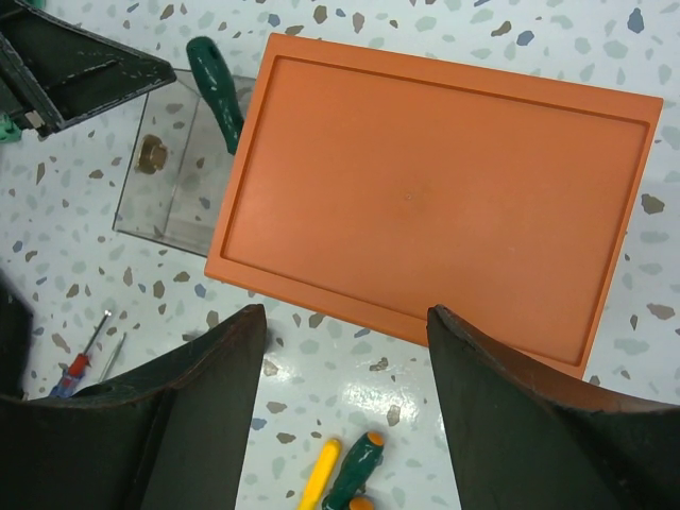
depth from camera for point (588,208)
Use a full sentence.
The distance between the camera and point (588,208) comes out to 8.8 inches.

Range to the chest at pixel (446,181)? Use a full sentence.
The distance between the lens and the chest at pixel (446,181) is 9.5 inches.

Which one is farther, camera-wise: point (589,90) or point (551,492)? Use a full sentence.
Of point (589,90) and point (551,492), the one sitting further away is point (589,90).

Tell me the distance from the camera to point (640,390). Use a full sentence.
Point (640,390) is at a depth of 13.5 inches.

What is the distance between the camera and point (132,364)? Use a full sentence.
Point (132,364) has a depth from the camera of 17.6 inches.

